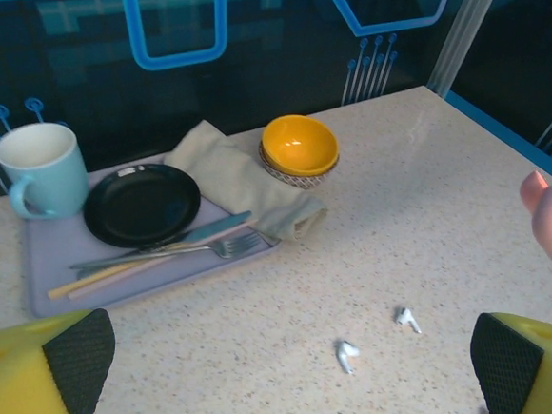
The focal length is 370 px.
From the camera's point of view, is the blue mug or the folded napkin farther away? Probably the folded napkin.
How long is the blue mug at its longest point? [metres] Probably 0.120 m.
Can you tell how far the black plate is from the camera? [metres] The camera is 0.502 m from the black plate.
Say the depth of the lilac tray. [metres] The camera is 0.417 m from the lilac tray.
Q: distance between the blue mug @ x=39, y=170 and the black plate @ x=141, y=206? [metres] Roughly 0.128 m in a straight line.
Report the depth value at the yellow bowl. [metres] Around 0.576 m.
